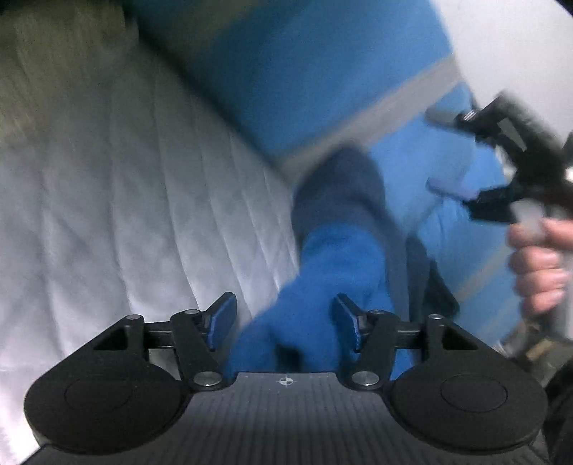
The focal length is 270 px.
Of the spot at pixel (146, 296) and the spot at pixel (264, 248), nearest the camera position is the spot at pixel (146, 296).
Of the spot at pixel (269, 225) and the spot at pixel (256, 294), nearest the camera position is the spot at pixel (256, 294).
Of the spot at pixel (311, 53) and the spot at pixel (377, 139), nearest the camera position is the spot at pixel (311, 53).
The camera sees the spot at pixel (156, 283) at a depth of 14 centimetres.
